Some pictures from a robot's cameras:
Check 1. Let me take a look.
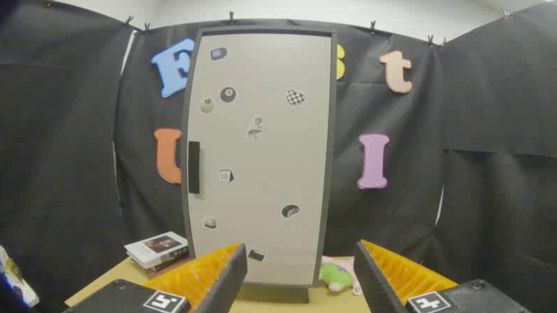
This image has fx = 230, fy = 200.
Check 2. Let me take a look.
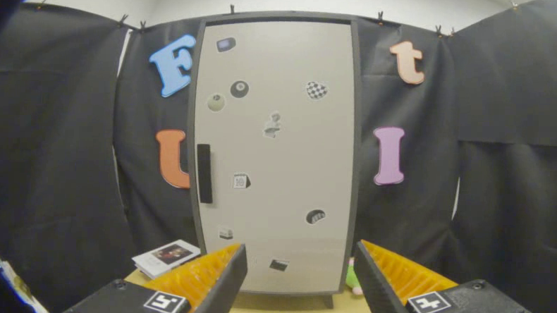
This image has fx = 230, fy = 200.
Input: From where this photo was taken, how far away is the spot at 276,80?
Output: Approx. 48.4 cm.
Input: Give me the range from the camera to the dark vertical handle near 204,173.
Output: Approx. 51.0 cm.
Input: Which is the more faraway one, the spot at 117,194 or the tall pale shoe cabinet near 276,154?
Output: The spot at 117,194.
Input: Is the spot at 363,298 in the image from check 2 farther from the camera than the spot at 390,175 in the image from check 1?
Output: No.
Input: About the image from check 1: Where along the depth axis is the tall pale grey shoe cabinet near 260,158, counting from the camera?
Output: Approx. 56.8 cm.
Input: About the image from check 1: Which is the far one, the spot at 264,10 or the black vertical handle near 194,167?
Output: The spot at 264,10.
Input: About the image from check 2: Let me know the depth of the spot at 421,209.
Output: Approx. 102.6 cm.
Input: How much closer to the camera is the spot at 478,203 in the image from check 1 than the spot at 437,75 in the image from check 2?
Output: 18.8 cm.
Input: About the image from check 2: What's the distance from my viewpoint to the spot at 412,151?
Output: Approx. 101.0 cm.
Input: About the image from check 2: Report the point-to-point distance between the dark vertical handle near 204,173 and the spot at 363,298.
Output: Approx. 69.1 cm.
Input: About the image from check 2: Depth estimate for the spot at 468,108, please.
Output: Approx. 88.8 cm.
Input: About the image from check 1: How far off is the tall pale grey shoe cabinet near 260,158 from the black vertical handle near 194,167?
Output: Approx. 17.7 cm.
